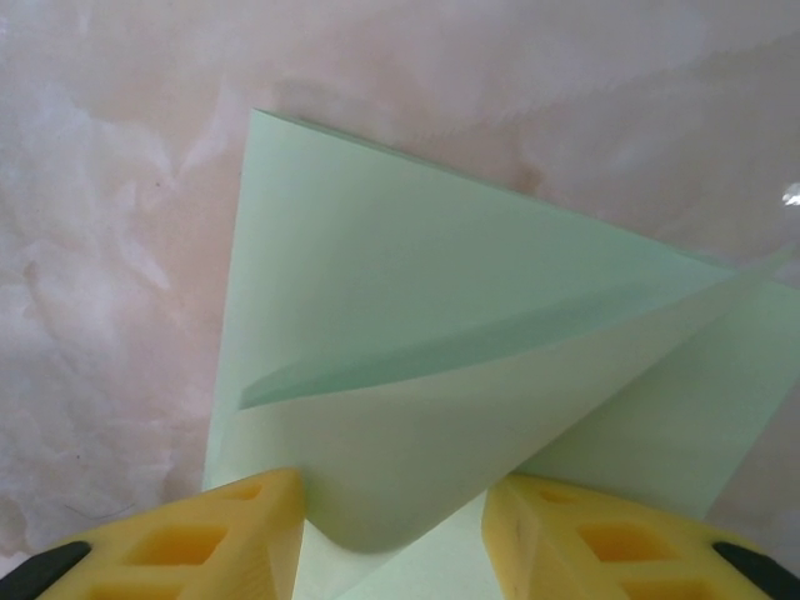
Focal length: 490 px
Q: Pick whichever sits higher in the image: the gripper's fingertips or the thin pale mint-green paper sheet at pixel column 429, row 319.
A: The thin pale mint-green paper sheet at pixel column 429, row 319.
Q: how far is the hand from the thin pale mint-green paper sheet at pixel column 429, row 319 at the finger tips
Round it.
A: 3 centimetres.
